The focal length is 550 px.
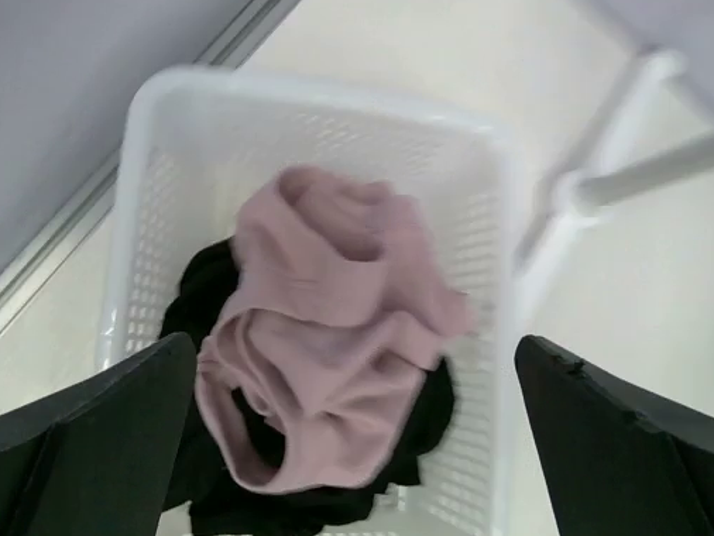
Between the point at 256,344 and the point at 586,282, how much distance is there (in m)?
0.334

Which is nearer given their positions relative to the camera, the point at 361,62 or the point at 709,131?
the point at 361,62

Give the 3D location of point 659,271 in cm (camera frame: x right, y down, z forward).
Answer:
(29.6, 0.3, 52.9)

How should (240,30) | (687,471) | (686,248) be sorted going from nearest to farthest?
(687,471) < (240,30) < (686,248)

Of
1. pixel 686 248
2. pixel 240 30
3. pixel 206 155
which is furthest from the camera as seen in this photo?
pixel 686 248

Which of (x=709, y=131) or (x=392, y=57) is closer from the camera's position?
(x=392, y=57)

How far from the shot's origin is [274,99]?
36.9 centimetres

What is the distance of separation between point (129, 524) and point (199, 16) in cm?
43.6

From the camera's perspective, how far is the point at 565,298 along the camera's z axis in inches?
19.82

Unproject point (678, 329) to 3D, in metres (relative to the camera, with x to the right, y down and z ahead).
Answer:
(0.313, 0.060, 0.525)

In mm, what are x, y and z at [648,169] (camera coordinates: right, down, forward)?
(221, -74, 411)

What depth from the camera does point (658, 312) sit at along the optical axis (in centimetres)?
52.2

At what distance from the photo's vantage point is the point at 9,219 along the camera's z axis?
0.409 metres

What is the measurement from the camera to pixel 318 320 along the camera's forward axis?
321mm

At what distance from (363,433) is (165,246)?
187 mm

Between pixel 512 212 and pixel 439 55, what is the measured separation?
0.655ft

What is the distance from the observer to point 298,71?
47.8 centimetres

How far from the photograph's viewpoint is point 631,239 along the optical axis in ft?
1.728

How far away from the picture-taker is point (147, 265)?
35.8 cm

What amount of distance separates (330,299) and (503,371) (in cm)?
13.6

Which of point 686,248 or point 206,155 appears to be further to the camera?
point 686,248

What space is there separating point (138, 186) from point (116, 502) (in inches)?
10.53

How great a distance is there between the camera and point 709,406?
0.521 m
